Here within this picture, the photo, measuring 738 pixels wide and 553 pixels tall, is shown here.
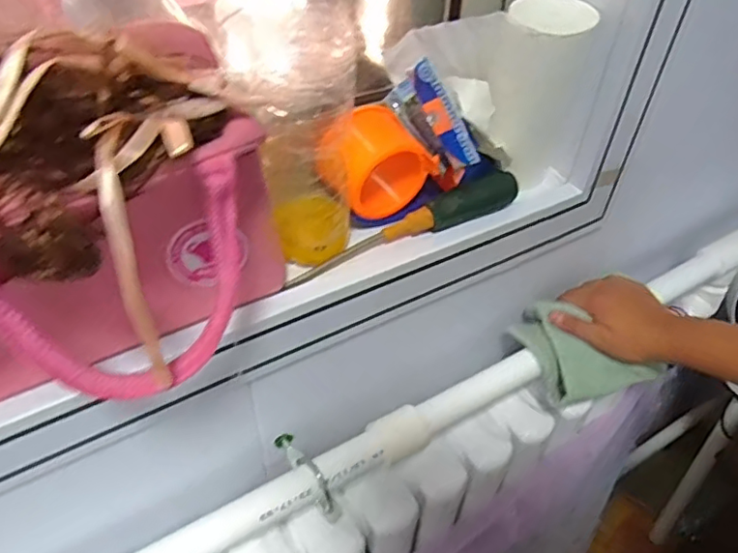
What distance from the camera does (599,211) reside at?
572 millimetres

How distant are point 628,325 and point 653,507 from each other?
3.904 ft

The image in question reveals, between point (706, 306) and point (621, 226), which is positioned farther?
point (621, 226)

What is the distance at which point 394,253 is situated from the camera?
490mm

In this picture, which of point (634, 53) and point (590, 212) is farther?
point (590, 212)

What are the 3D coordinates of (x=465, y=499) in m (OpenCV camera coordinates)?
(0.106, 0.244, 0.640)

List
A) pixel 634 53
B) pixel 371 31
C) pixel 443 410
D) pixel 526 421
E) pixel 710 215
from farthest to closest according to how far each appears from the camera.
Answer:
pixel 710 215 > pixel 371 31 > pixel 526 421 > pixel 443 410 > pixel 634 53

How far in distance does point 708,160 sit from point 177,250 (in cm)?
84.7

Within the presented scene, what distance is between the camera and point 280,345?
1.520ft

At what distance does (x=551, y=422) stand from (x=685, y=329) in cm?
16.9

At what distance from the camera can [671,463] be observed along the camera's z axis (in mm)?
1462

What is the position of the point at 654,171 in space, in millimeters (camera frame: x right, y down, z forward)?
(476, -175, 961)

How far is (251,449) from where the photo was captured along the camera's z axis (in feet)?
1.83

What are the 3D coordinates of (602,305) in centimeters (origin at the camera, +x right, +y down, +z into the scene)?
(23.8, 3.0, 59.1)

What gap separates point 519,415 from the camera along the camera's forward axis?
2.055ft

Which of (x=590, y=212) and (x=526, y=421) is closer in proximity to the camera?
(x=590, y=212)

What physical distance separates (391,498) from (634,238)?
73.7 cm

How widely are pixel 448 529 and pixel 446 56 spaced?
48.4cm

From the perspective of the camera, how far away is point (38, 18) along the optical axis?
220.0cm

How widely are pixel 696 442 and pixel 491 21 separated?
4.413 feet

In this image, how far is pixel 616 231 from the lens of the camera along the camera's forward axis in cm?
106.0

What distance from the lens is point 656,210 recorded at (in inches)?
39.72

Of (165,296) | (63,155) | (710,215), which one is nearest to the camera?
(63,155)
